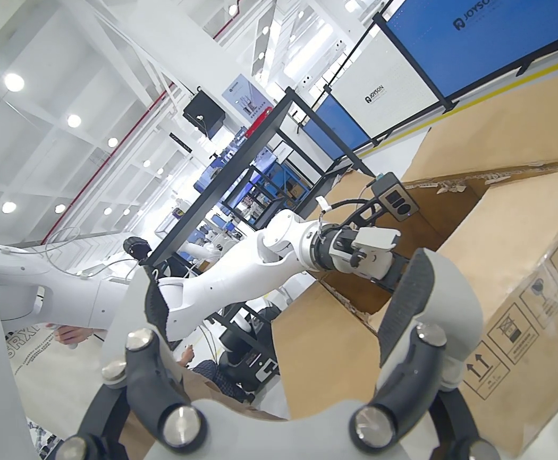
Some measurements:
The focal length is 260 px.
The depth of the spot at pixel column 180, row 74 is 3.84 metres.
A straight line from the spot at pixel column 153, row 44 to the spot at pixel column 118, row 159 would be 2.13 metres long.
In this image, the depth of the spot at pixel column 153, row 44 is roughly 3.72 metres.
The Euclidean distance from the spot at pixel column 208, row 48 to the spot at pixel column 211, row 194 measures 4.03 metres.
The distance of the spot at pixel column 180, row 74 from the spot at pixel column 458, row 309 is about 4.67 metres.
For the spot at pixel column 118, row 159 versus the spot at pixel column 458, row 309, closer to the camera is the spot at pixel column 458, row 309.
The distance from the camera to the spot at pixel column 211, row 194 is 0.84 metres.
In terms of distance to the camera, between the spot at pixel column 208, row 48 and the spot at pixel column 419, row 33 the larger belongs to the spot at pixel column 208, row 48.
